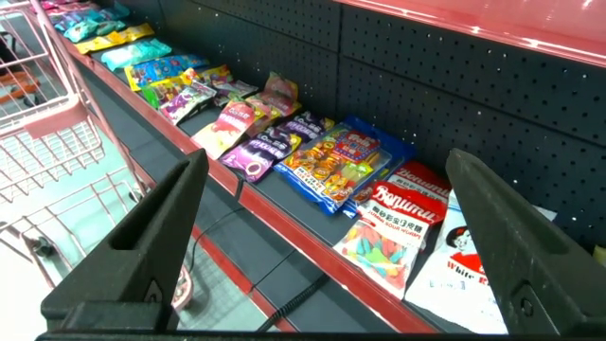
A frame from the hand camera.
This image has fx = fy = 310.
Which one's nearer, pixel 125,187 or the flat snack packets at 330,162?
the flat snack packets at 330,162
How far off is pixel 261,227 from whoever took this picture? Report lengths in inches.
approx. 41.0 in
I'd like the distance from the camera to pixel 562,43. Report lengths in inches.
approx. 6.6 in
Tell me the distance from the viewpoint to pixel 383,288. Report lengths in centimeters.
approx. 47.3 cm
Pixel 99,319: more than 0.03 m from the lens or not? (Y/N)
Y
